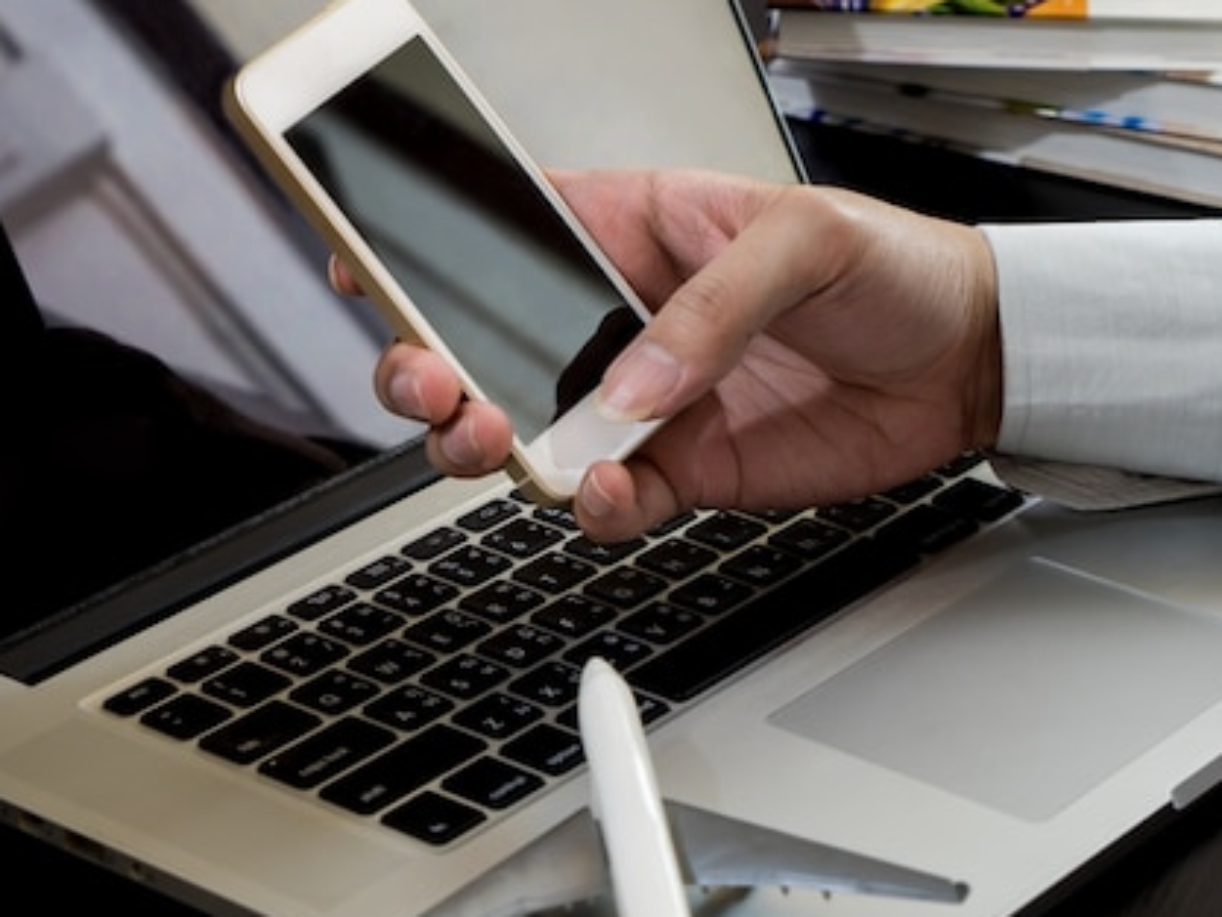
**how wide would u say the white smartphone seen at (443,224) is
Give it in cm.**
5.0 cm

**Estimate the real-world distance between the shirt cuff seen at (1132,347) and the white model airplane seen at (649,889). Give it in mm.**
274 mm

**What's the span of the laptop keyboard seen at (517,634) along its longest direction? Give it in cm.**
22.9 cm

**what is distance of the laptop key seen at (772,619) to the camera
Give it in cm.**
90.4 cm

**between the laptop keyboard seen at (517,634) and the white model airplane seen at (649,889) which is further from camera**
the laptop keyboard

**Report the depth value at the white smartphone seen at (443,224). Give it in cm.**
88.8 cm

